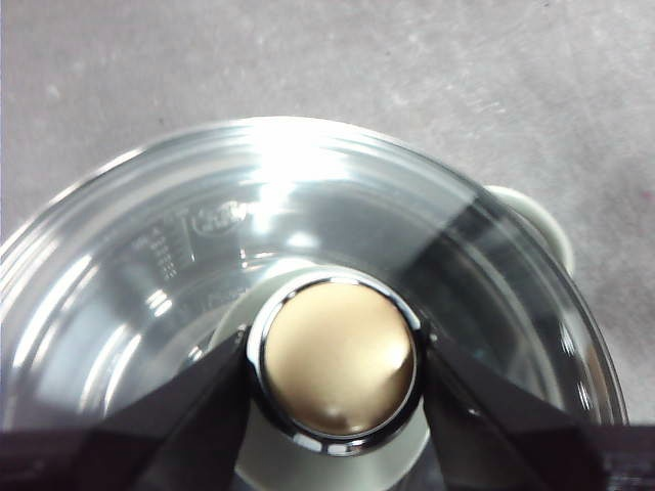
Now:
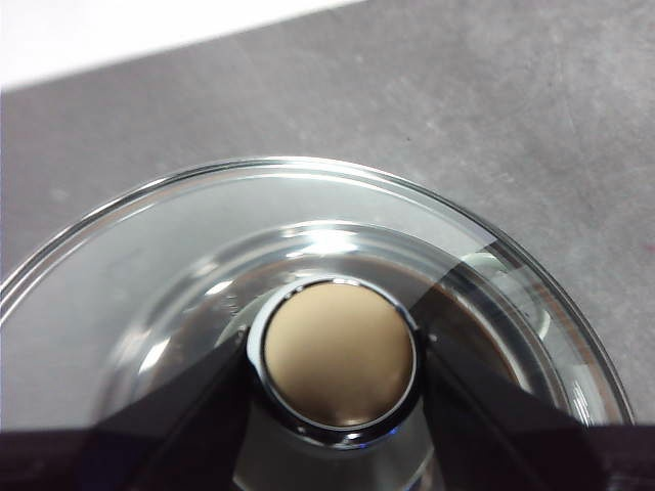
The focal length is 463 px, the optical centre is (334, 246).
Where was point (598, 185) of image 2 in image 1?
[595, 122]
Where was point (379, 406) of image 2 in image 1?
moved
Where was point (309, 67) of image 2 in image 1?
out of view
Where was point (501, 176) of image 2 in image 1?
[492, 105]
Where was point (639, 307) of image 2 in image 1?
[633, 260]
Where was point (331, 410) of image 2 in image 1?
moved
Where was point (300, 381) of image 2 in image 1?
moved
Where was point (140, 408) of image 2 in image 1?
on the gripper
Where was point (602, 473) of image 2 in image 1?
on the gripper
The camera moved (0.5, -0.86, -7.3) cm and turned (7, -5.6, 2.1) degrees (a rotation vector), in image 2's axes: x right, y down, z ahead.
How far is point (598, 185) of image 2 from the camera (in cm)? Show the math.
Match in image 1: (595, 122)
Lens distortion: small
With the camera's turn undone = (595, 122) rotated by (-7, 5.6, -2.1) degrees = (646, 165)
Parallax in x = 646 - 598 = 48 px
Pixels from centre = 646 - 334 = 312 px
Depth = (focal length * move right - pixels from centre * move ahead) / parallax = (463 * 0.5 - 312 * (-7.3)) / 48 = (231.5 - (-2277.6)) / 48 = 2509.1 / 48 = 52.3 cm
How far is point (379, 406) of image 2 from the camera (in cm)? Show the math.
Match in image 1: it moved, so can't triangulate
Depth by eye: about 9.9 cm
